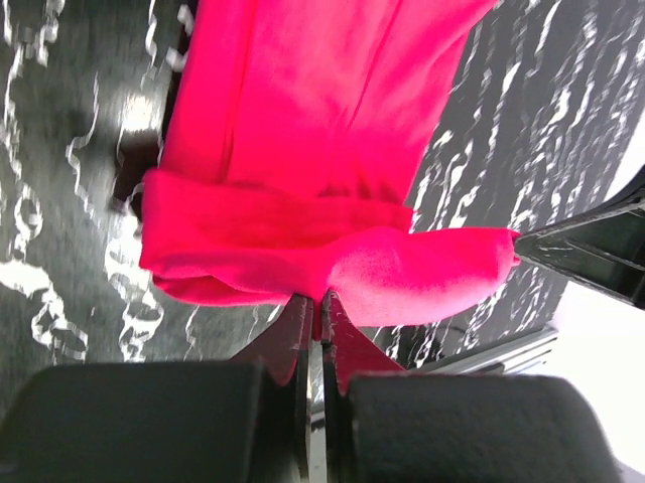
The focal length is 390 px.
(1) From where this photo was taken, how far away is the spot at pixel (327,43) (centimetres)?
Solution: 24.9
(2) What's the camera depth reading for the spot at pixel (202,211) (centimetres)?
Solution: 24.0
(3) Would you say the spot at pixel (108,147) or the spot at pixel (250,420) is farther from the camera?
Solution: spot at pixel (108,147)
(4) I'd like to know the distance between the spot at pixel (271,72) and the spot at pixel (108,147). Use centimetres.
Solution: 10.4
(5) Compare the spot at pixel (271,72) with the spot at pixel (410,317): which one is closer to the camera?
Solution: spot at pixel (410,317)
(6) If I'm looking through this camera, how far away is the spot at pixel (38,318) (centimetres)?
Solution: 23.1
